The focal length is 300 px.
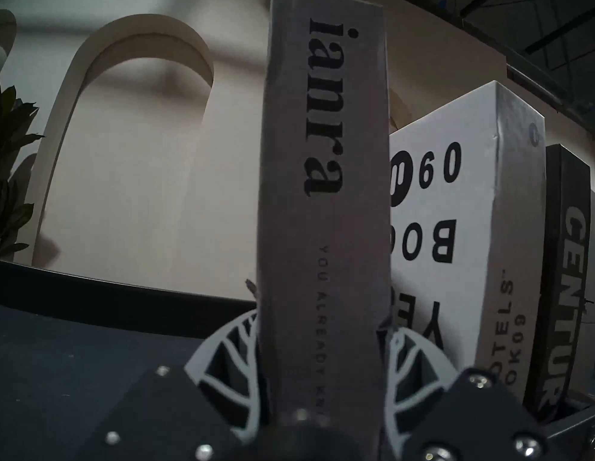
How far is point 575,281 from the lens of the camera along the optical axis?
0.510 ft

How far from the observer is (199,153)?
1.514 meters

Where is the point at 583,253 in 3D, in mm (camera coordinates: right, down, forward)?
(193, 15, 161)

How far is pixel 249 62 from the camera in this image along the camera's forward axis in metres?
1.616

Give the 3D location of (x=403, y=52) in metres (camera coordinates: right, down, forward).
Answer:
(0.715, -1.234, 1.874)

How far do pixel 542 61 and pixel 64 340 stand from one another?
465.7 centimetres

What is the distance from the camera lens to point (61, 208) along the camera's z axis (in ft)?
4.940

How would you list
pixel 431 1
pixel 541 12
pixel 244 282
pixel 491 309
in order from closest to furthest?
pixel 491 309 < pixel 244 282 < pixel 431 1 < pixel 541 12

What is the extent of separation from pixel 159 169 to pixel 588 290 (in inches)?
140.13

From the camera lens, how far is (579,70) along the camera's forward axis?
11.587ft

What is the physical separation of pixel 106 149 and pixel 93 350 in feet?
5.456

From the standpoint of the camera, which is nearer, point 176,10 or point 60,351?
point 60,351

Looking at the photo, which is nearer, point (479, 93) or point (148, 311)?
point (479, 93)

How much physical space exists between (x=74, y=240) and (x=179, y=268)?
25.47 inches

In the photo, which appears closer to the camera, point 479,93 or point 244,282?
point 479,93

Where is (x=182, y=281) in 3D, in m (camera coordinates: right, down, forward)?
(-0.569, 0.249, 1.441)

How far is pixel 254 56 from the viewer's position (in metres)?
1.628

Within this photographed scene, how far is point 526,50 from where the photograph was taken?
2766 millimetres

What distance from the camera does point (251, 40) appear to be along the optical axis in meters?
1.631

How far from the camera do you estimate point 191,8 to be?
156.7 cm

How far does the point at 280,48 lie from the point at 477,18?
436.8cm

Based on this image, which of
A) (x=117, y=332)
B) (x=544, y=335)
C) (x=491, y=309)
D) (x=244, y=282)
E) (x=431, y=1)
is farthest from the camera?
(x=431, y=1)

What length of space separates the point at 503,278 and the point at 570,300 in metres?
0.091
